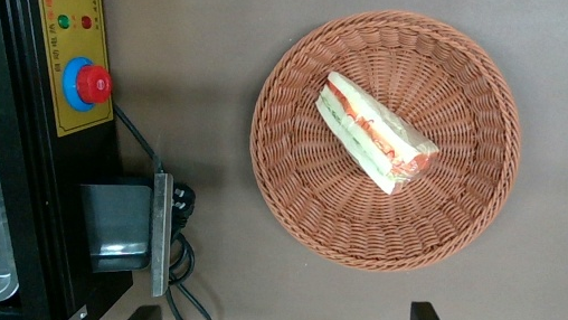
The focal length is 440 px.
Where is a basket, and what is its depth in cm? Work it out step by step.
Position in the image: (480, 197)
Edges: (249, 140), (519, 140)
Size in the image = 519 - 249 = 270 px
True size: about 29.1 cm
Depth = focal length * true size / size in the image = 440 * 29.1 / 270 = 47.4 cm
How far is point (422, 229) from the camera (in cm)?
52.3
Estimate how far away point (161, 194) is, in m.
0.487
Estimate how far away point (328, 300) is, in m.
0.585
